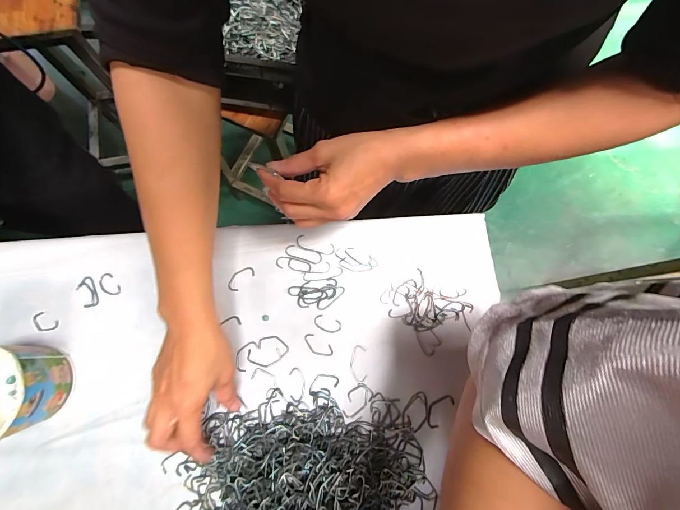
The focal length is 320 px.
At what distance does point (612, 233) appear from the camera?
1188mm

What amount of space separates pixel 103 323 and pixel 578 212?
1460 millimetres

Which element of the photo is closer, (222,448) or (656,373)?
(656,373)

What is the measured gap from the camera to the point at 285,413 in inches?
13.99

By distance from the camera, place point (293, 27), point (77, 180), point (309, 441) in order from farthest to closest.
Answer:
1. point (293, 27)
2. point (77, 180)
3. point (309, 441)

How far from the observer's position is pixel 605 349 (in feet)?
0.357

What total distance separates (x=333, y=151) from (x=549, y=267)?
3.769ft

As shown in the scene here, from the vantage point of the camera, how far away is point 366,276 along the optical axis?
392mm

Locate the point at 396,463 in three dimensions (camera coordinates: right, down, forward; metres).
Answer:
(0.060, 0.223, 0.346)

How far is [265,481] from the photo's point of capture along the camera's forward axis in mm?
318

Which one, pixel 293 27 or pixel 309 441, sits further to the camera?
pixel 293 27

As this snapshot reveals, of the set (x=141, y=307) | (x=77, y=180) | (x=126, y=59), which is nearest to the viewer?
(x=126, y=59)

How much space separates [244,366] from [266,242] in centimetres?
14.6

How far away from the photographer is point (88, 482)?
1.125ft

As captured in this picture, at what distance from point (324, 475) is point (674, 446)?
0.282m

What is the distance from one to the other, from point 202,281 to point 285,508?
0.225 meters

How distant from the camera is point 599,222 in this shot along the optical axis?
121.0cm

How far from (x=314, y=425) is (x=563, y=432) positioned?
0.281 meters

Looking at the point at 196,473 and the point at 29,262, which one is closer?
the point at 196,473

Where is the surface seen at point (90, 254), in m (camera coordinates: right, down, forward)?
(-0.299, -0.001, 0.388)

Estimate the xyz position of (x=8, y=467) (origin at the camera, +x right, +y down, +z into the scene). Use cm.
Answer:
(-35.0, 22.4, 34.1)

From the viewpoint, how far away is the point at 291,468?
1.018 feet

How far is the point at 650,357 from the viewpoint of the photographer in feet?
0.322
